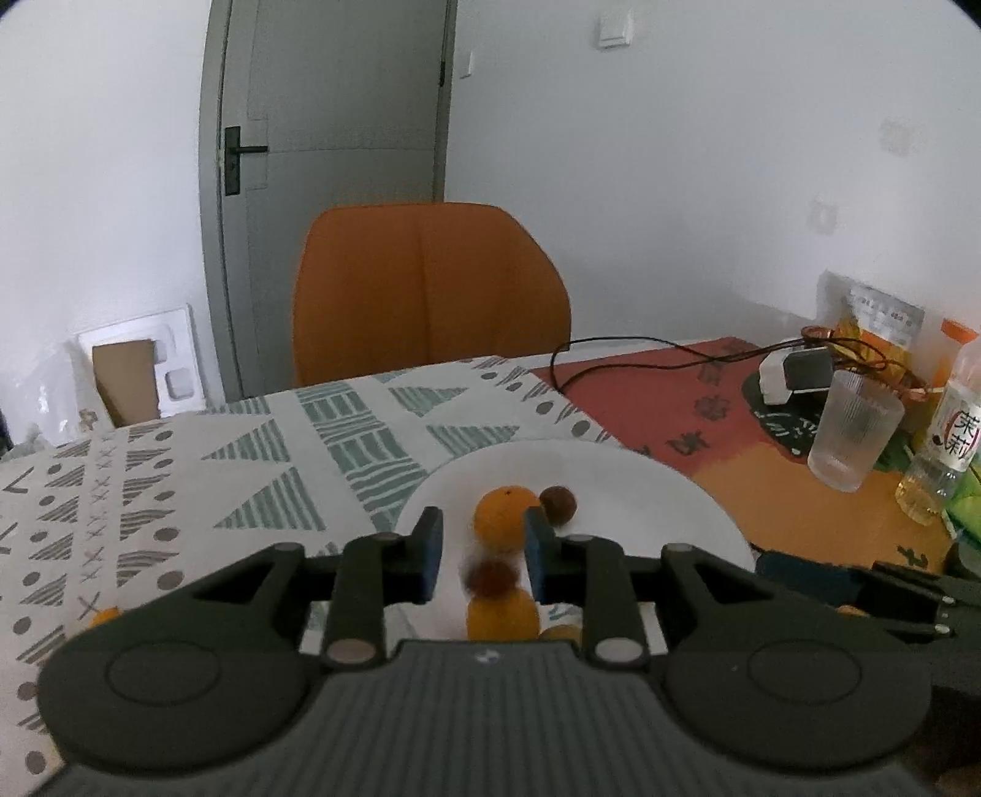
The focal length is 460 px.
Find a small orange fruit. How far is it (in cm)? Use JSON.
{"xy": [498, 515], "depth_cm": 25.6}
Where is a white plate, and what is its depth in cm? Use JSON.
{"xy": [635, 502], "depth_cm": 29.2}
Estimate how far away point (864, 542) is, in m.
0.285
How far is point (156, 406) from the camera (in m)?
1.283
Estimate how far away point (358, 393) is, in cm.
43.1
